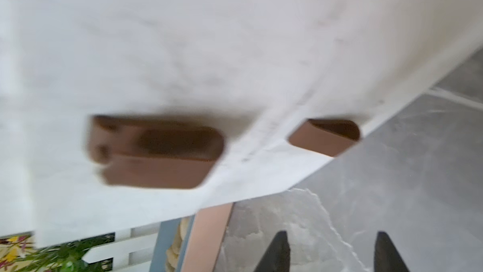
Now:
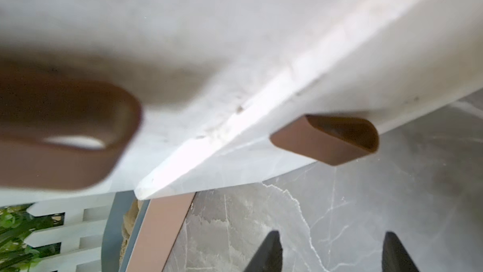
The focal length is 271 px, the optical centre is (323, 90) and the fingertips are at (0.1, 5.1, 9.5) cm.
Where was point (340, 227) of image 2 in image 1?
[351, 204]
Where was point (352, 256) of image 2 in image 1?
[362, 225]
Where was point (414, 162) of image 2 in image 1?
[396, 138]
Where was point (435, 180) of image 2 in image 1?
[411, 147]
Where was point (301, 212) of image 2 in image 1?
[320, 203]
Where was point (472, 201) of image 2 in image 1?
[436, 155]
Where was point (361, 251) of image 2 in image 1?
[369, 217]
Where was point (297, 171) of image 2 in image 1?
[313, 172]
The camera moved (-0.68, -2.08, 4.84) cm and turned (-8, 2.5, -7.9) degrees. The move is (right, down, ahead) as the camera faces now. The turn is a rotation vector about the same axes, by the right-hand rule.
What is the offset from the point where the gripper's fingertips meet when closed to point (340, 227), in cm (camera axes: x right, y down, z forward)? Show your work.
Same point in image 1: (351, 204)
Lens distortion: small
With the camera's turn undone = (351, 204) rotated by (8, -2.5, 7.9) degrees = (325, 163)
Parallax in y = 163 - 227 = -64 px
Pixels from centre = 163 - 90 = 73 px
Depth = (focal length * move down - pixels from centre * move ahead) / parallax = (271 * (-2.08) - 73 * 4.84) / (-64) = (-563.68 - 353.32) / (-64) = -917 / (-64) = 14.3 cm
Right of the camera: about 0.8 cm
Down from the camera: about 6.7 cm
From the fingertips = (right, down, depth) - fingertips = (0.8, 6.7, 14.3) - (0.1, 5.1, 9.5) = (0.7, 1.6, 4.8) cm
Between the fingers? no
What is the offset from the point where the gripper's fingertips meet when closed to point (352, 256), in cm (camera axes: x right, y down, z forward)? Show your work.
Same point in image 1: (362, 225)
Lens distortion: small
With the camera's turn undone = (362, 225) rotated by (8, -2.5, 7.9) degrees = (333, 183)
Parallax in y = 183 - 256 = -73 px
Pixels from centre = 183 - 90 = 93 px
Depth = (focal length * move down - pixels from centre * move ahead) / parallax = (271 * (-2.08) - 93 * 4.84) / (-73) = (-563.68 - 450.12) / (-73) = -1013.8 / (-73) = 13.9 cm
Right of the camera: about 1.4 cm
Down from the camera: about 8.0 cm
From the fingertips = (right, down, depth) - fingertips = (1.4, 8.0, 13.9) - (0.1, 5.1, 9.5) = (1.3, 2.9, 4.4) cm
Between the fingers? no
